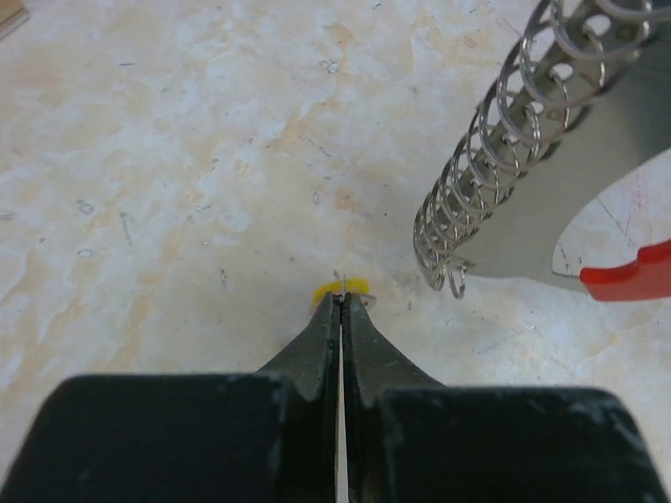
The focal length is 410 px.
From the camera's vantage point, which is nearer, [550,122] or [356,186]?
[550,122]

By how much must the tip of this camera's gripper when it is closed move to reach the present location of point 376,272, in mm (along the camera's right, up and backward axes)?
(17, 9, -50)

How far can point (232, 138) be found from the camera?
22.1 cm

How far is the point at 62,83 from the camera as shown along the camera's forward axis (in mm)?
228

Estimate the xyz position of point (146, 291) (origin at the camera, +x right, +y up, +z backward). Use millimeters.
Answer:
(-91, -19, -191)

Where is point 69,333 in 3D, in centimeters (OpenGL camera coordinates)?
(-12.3, -3.7, -18.4)

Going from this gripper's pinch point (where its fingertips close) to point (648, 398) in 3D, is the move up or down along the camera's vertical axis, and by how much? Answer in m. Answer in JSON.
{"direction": "down", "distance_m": 0.048}

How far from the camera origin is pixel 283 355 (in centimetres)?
9.0

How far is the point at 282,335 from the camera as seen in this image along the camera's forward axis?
7.38 inches

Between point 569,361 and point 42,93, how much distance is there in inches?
12.13

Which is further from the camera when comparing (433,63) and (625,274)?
(433,63)

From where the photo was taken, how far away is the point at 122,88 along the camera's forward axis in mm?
229

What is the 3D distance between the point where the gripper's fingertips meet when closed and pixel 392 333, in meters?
0.050

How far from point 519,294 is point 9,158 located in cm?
26.9

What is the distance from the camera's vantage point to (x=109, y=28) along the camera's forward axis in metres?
0.243

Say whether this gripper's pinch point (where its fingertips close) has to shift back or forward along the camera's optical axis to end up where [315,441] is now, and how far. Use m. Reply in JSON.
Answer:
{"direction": "back", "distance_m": 0.099}

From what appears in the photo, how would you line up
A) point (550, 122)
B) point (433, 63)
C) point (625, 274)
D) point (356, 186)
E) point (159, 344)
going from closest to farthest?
point (550, 122)
point (625, 274)
point (159, 344)
point (356, 186)
point (433, 63)

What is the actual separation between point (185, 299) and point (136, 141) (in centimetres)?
9.3

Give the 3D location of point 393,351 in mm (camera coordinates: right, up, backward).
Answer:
(12, -23, -94)

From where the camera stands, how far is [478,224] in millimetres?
122

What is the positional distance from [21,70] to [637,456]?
30.9cm

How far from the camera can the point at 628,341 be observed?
19.3 cm

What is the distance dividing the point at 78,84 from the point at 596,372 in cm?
30.9

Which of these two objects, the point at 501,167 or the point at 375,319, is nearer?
the point at 501,167

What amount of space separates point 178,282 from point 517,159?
158 millimetres

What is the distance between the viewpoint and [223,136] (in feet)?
0.726

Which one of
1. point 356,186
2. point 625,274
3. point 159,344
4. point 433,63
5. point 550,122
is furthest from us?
point 433,63
